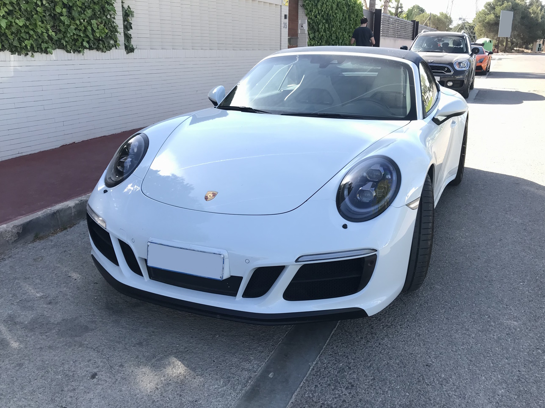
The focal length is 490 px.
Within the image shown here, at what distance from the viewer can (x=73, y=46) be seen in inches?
236

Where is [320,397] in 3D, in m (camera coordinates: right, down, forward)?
(0.20, 0.79, 2.01)

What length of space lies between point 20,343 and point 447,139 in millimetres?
3001

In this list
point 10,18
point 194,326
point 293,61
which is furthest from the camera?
point 10,18

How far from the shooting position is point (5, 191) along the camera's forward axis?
4292 mm

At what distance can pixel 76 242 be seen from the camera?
358cm

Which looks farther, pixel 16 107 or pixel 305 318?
pixel 16 107

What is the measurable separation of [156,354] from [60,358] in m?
0.43

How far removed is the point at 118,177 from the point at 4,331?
0.94m

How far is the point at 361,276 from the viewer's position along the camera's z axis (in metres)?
2.14

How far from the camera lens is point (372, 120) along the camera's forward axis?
9.95 feet

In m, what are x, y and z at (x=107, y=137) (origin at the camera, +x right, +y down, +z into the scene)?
(-2.21, -0.90, 6.63)

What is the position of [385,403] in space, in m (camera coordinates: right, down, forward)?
(0.45, 0.80, 1.97)

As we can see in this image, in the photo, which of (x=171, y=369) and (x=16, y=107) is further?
(x=16, y=107)

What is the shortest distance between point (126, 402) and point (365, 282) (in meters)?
1.10

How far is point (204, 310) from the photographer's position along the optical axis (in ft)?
7.09

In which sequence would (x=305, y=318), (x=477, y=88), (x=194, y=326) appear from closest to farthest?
(x=305, y=318)
(x=194, y=326)
(x=477, y=88)

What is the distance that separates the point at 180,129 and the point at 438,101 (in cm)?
207

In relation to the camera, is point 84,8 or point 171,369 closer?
point 171,369

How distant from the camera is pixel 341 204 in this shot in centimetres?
223

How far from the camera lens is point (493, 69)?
76.7 ft

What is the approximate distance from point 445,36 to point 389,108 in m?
10.4

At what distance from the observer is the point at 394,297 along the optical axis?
2318mm
